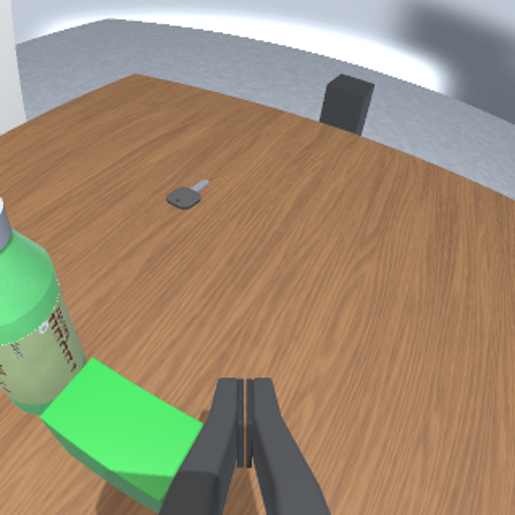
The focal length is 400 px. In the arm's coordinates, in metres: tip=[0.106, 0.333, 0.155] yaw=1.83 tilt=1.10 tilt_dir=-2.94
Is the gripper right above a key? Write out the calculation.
Key: at (186, 196)
Spot straight below the gripper: (233, 446)
Gap right in the picture ~ -0.048 m
Gap up in the picture ~ 0.221 m
Picture right, in the arm's axes = (cos(yaw), sin(yaw)) = (cos(1.83), sin(1.83)) = (-0.256, 0.967)
Picture up, in the arm's axes = (-sin(yaw), cos(yaw)) = (-0.967, -0.256)
Move = gap right * picture right + gap up * picture up = -0.048 * (-0.256, 0.967) + 0.221 * (-0.967, -0.256) = (-0.201, -0.103) m
New position = tip + move = (0.106, 0.333) + (-0.201, -0.103) = (-0.095, 0.230) m
Distance to move = sqrt((-0.201)**2 + (-0.103)**2) = 0.226 m
Lined up (within 0.02 m)? 0.226 >= 0.02, so no
